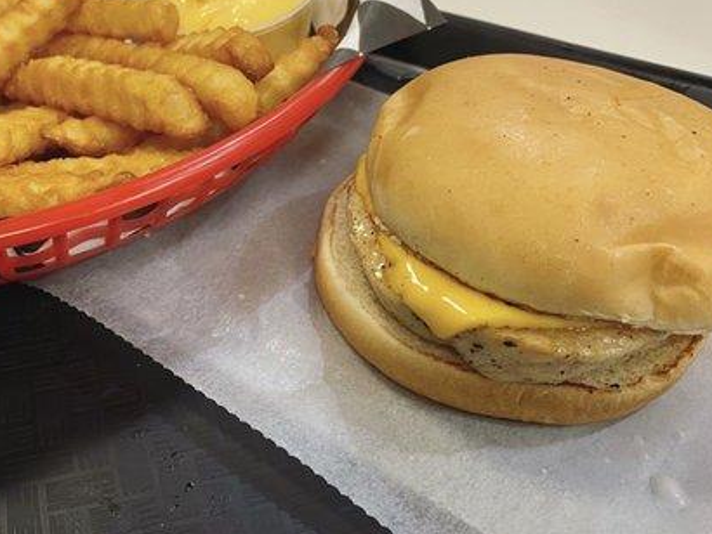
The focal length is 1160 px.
Is the separation between the grilled chicken patty and the camera under 60 cm? Return a boolean.
=> True
I'd like the distance from the camera to the golden fried potato @ column 80, row 21.
=> 36.6 cm
What is the depth value of the sesame-free bun @ column 443, row 361?
=> 30.9 cm
From this vantage point, how far off is the melted cheese slice?
=> 29.9 cm
What distance is there between the spot at column 132, row 307 and the sesame-free bun @ column 443, row 361?
=> 9.3 cm
Please determine how far apart the grilled chicken patty @ column 530, row 347 and the golden fried potato @ column 80, row 21 are.
=> 17.3 cm
Let me know the depth of the spot at column 494, row 257.
=> 29.1 cm
Need depth of the spot at column 389, row 472 from the camera.
=> 30.4 cm
